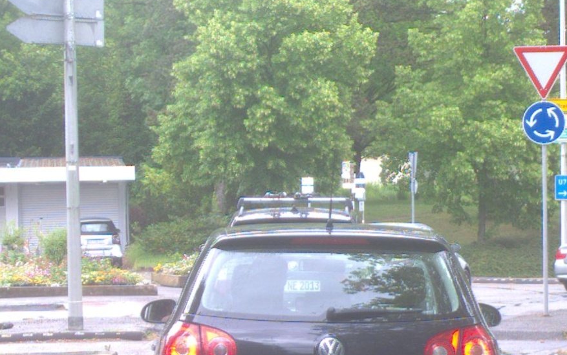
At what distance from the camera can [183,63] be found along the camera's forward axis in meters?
77.3

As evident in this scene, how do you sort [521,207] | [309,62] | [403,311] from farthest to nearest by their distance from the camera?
[521,207], [309,62], [403,311]

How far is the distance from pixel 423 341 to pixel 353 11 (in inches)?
2230

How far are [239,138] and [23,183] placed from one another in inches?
480

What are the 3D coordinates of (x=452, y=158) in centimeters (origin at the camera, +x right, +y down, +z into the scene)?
(531, -60, 6974)

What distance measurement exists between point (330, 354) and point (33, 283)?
31.8 m

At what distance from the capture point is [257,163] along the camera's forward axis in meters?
64.5

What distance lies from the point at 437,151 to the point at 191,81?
1180cm

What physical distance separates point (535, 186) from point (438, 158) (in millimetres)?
3183

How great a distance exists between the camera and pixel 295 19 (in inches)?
2574

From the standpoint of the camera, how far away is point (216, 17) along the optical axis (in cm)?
6585

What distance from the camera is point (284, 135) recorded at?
64.3 m

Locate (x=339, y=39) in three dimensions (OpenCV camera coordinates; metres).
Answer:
(1.63, -3.98, 64.36)

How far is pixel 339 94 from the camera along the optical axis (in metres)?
64.3

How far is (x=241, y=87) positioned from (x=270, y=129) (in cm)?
151

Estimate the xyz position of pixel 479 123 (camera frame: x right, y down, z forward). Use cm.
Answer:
(605, -165, 6850)

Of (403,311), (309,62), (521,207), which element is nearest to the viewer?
(403,311)

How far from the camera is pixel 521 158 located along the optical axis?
2676 inches

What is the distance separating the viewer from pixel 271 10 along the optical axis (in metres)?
65.9

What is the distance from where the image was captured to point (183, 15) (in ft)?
257

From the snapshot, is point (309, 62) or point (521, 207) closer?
point (309, 62)

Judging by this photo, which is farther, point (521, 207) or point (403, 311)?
point (521, 207)
